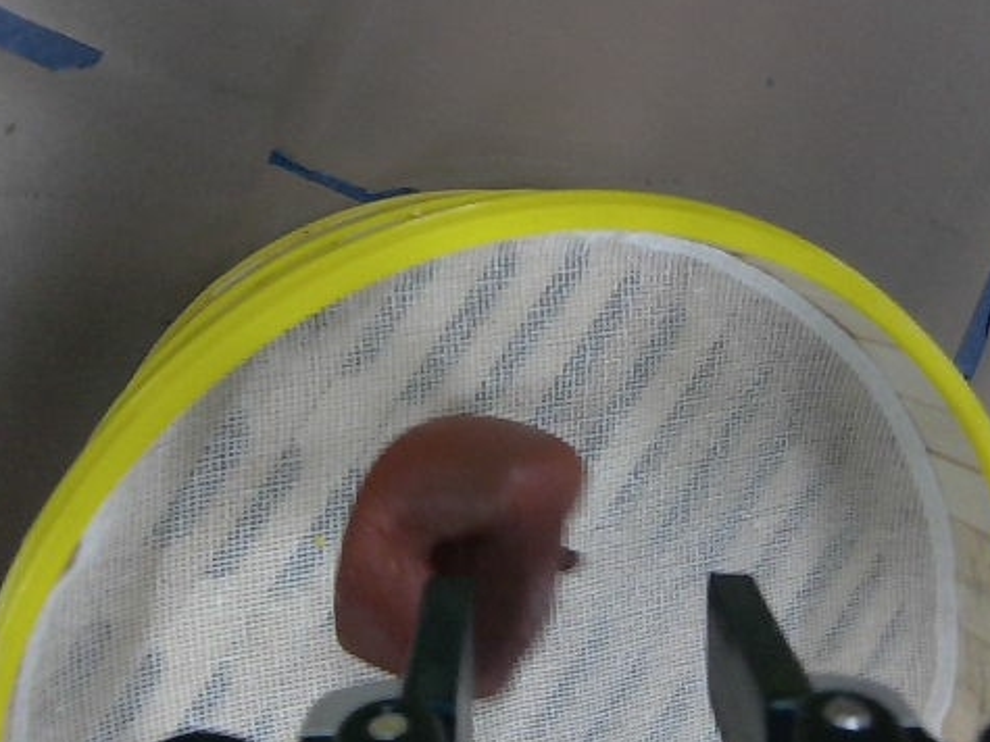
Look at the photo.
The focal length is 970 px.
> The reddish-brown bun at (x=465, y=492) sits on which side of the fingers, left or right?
left
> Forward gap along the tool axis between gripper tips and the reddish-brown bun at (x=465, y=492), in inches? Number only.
0.5
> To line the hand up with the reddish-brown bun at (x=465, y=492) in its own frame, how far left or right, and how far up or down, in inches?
left by 0.8 and up by 0.8
